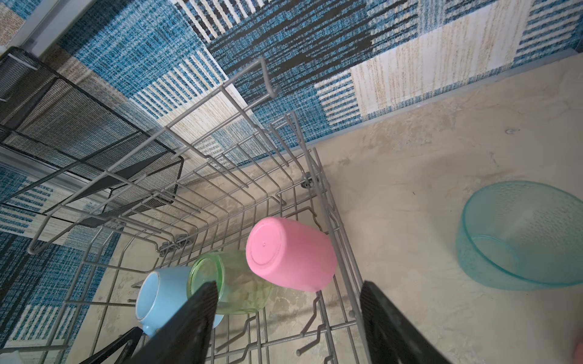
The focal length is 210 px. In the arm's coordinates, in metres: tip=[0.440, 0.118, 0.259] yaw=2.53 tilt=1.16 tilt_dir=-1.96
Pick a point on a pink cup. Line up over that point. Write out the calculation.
Pink cup: at (290, 251)
Where the gripper would land: (370, 325)
Gap right in the image ≈ -0.043 m
Gap up in the image ≈ 0.054 m
Image right, in the arm's axes = (cos(yaw), sin(yaw)) = (cos(2.53), sin(2.53)) = (-0.819, 0.574)
Image up, in the arm's axes = (-sin(yaw), cos(yaw)) = (-0.574, -0.819)
Move = gap right × image right + gap up × image up = -0.043 × (-0.819, 0.574) + 0.054 × (-0.574, -0.819) = (0.004, -0.069) m
Target = tip + move = (0.440, 0.118) + (0.004, -0.069) = (0.444, 0.049) m
Distance to move = √(0.004² + (-0.069)²) = 0.069 m
Lined up before the move (within 0.02 m)? 0.069 ≥ 0.02, so no
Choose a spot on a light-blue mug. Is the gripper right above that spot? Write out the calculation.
Light-blue mug: at (162, 297)
Where the gripper would land: (370, 325)
Gap right in the image ≈ -0.224 m
Gap up in the image ≈ 0.029 m
Image right, in the arm's axes = (cos(yaw), sin(yaw)) = (cos(2.53), sin(2.53)) = (-0.819, 0.574)
Image up, in the arm's axes = (-sin(yaw), cos(yaw)) = (-0.574, -0.819)
Move = gap right × image right + gap up × image up = -0.224 × (-0.819, 0.574) + 0.029 × (-0.574, -0.819) = (0.167, -0.152) m
Target = tip + move = (0.440, 0.118) + (0.167, -0.152) = (0.607, -0.034) m
Distance to move = √(0.167² + (-0.152)²) = 0.226 m
Lined up (within 0.02 m)? 0.226 ≥ 0.02, so no
